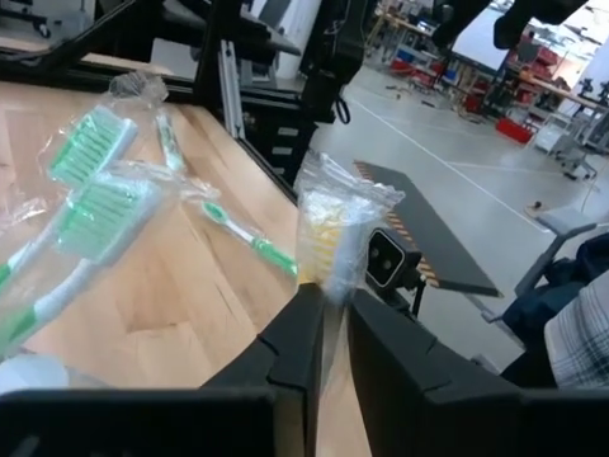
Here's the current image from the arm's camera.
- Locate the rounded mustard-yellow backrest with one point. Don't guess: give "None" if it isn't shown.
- None
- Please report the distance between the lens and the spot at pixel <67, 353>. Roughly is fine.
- 238 mm
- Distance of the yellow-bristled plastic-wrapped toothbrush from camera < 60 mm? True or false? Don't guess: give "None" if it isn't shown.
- False
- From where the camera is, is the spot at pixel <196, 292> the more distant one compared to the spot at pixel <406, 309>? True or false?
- False
